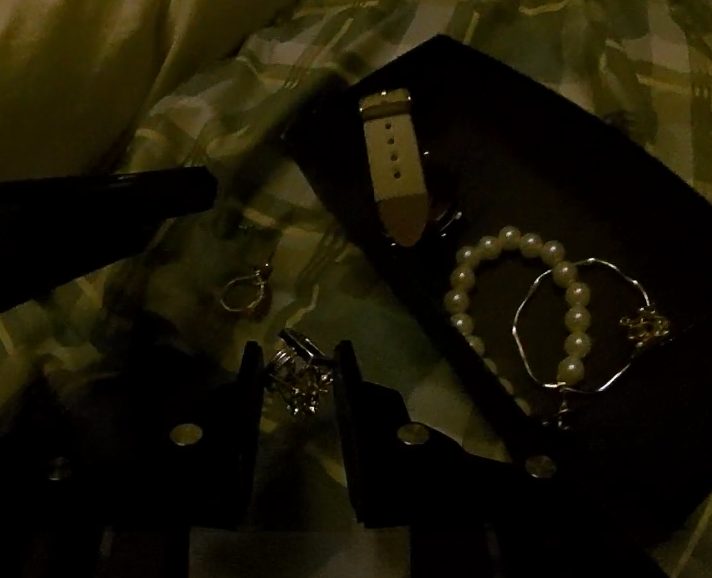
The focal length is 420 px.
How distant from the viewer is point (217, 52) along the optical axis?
0.254m

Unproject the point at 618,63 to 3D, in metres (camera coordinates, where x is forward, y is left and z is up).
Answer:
(0.157, -0.135, 0.104)

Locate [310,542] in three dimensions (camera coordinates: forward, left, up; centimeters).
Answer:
(11.2, 1.1, -7.8)

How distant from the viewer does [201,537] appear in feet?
0.381

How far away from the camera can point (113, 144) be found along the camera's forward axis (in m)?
0.229

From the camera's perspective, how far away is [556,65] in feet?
0.587

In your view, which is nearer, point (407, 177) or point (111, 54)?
point (407, 177)

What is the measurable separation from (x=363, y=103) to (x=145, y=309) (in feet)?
0.429

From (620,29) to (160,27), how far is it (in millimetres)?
292

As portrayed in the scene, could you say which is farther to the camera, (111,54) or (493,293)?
(111,54)

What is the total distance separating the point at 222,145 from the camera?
0.636ft

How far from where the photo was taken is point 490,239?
0.152 meters

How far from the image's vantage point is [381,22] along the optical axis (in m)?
0.217

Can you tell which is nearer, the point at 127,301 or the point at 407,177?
the point at 407,177

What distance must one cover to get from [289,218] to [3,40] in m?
0.200

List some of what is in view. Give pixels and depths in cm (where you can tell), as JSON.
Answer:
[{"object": "tray", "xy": [710, 226]}, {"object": "earring", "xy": [245, 289], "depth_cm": 19.0}]

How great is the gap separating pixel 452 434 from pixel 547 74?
0.575ft

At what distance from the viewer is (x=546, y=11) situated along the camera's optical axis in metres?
0.185
